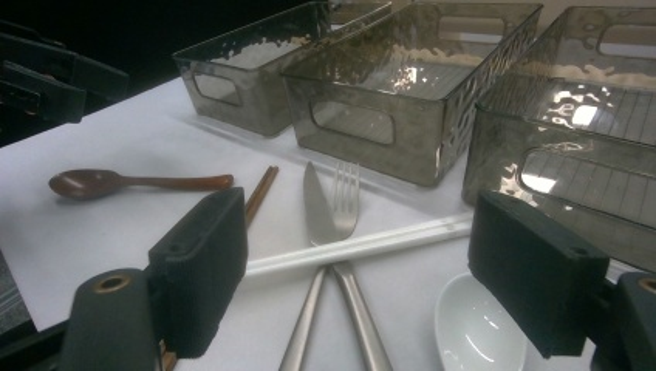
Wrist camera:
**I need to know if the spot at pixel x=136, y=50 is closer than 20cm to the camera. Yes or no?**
No.

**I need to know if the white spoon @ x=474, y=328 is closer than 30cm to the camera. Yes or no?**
Yes.

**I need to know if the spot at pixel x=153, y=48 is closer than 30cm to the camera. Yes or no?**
No.

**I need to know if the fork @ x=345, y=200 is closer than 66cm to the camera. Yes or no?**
Yes.

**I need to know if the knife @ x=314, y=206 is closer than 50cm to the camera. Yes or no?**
Yes.

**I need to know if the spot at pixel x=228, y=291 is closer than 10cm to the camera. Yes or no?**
Yes.

